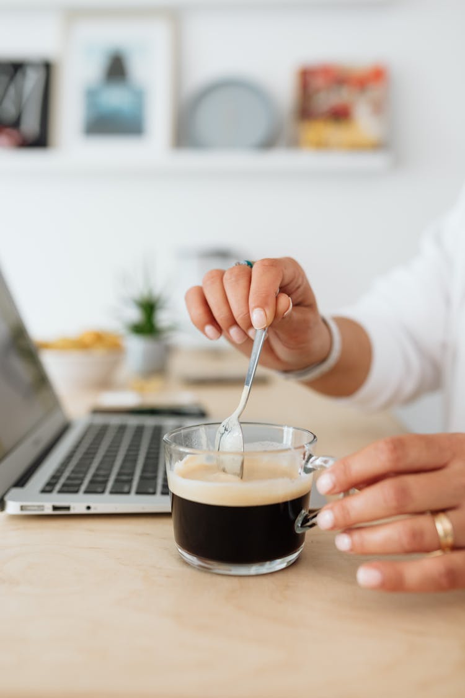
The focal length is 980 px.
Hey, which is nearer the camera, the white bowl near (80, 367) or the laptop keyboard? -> the laptop keyboard
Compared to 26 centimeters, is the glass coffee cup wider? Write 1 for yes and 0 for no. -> 0
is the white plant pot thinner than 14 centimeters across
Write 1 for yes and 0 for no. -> 1
